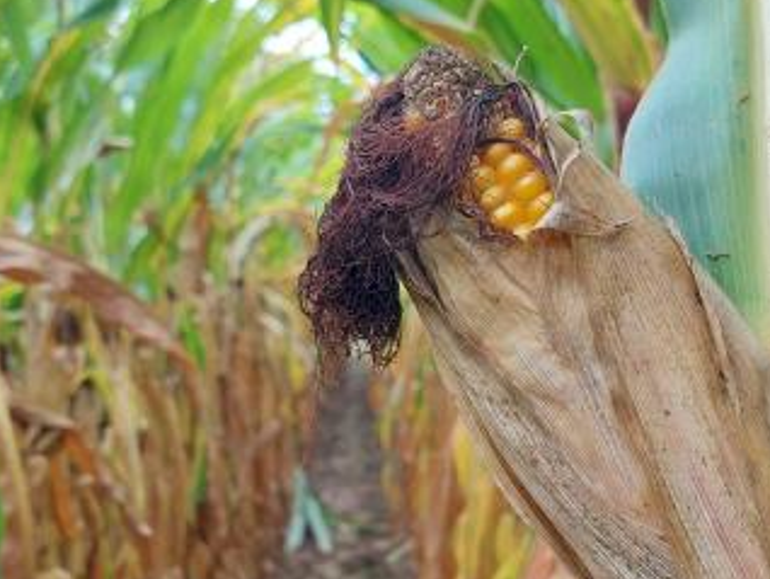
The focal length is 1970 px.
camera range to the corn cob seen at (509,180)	543 mm
